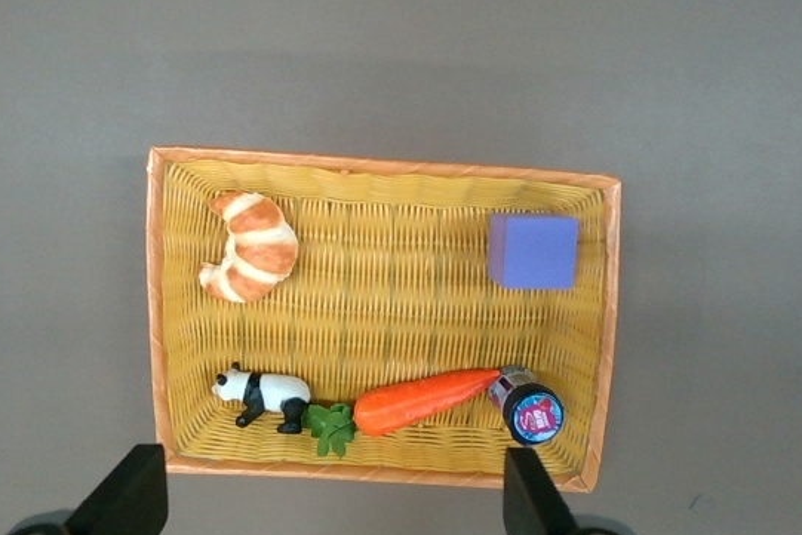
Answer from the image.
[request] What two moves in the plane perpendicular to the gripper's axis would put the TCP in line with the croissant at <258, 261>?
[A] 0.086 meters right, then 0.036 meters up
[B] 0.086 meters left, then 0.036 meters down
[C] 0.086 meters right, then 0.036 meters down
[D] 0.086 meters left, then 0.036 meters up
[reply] D
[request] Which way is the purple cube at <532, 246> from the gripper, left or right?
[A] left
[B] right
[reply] B
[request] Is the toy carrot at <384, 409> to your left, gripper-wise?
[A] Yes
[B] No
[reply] B
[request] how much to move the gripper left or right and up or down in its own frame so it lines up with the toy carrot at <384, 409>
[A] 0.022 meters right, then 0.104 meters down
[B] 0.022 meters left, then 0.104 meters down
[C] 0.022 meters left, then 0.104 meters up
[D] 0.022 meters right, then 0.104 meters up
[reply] A
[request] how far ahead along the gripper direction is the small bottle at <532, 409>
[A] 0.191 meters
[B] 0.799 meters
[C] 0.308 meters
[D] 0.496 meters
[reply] C
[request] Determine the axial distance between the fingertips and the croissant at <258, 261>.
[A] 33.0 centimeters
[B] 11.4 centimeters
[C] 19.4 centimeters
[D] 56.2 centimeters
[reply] A
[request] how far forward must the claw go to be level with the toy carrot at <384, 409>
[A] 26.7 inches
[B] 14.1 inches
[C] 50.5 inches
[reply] B
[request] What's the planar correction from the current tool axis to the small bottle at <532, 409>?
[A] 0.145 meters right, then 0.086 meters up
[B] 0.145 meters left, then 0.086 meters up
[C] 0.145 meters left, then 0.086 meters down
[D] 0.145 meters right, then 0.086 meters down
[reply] D
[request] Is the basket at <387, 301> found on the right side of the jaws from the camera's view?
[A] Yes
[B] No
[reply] A
